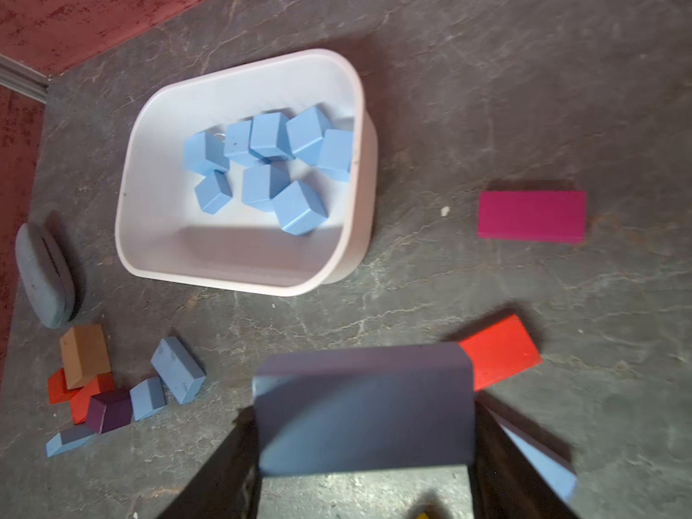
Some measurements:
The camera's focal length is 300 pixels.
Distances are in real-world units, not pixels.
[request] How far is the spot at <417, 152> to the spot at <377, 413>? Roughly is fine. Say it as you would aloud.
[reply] two hundred four millimetres
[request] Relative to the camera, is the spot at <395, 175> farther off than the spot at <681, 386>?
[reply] yes
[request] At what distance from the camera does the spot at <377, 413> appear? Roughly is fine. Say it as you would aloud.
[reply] eighty-two millimetres
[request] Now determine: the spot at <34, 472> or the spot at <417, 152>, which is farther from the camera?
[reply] the spot at <34, 472>
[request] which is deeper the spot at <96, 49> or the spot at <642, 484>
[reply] the spot at <96, 49>
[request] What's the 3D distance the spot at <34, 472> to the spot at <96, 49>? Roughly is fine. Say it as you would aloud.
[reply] five hundred eighty-six millimetres
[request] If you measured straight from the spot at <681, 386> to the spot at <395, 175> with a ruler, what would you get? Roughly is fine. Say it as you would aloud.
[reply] two hundred twelve millimetres
